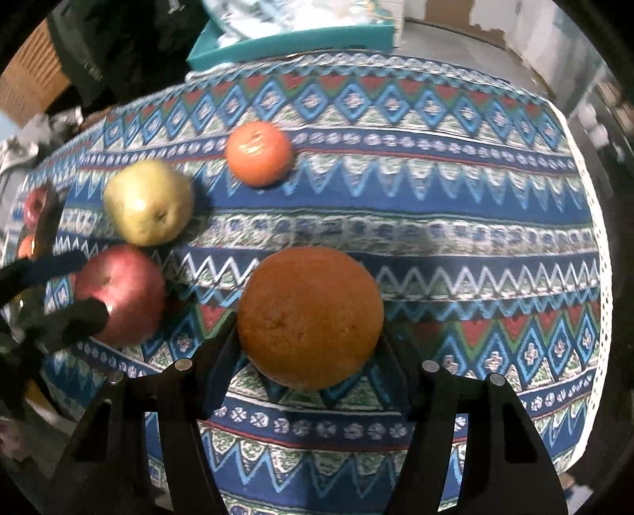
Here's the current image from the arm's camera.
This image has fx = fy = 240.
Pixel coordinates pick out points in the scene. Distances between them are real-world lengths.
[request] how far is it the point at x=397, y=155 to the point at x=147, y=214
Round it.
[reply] approx. 0.18 m
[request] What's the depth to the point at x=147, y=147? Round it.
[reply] approx. 0.20 m
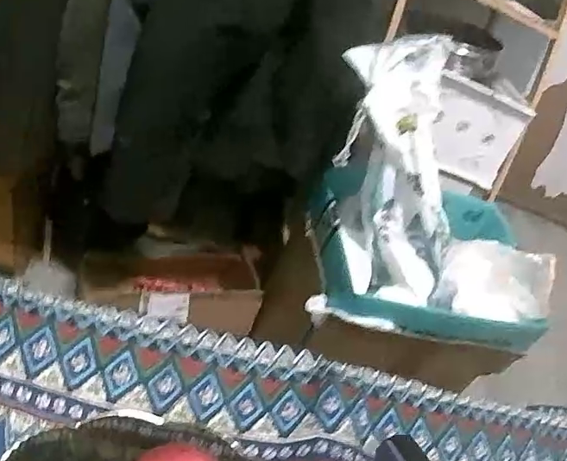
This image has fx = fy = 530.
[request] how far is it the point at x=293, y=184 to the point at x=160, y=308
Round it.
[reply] approx. 0.27 m
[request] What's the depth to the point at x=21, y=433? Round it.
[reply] approx. 0.34 m
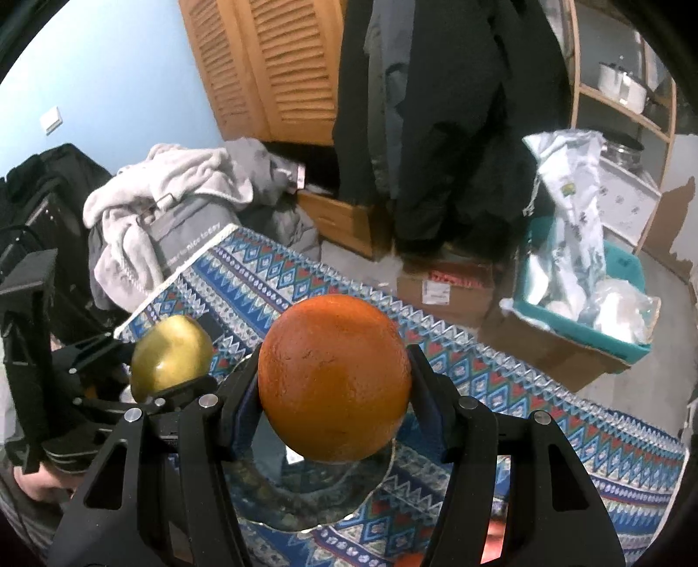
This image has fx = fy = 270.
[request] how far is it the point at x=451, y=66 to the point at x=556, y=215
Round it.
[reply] approx. 0.31 m
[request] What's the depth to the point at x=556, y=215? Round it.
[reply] approx. 0.35 m
